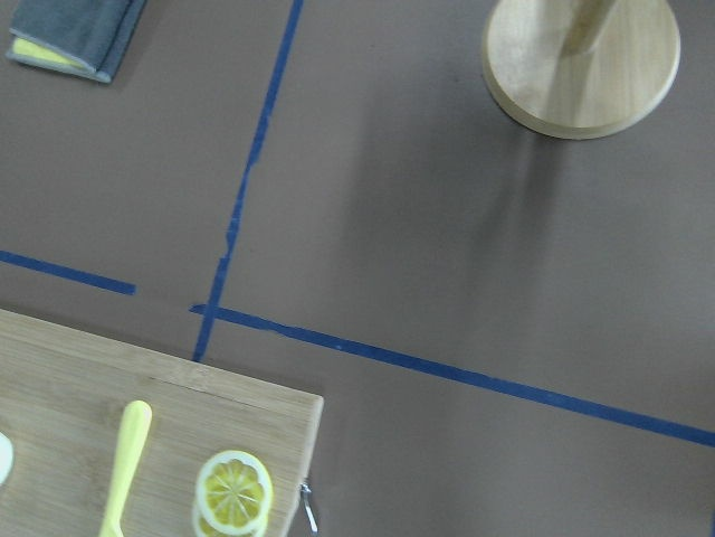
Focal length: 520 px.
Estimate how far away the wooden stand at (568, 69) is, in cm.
39.3
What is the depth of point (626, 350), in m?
0.376
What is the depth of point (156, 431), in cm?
40.2
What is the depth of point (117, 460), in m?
0.397
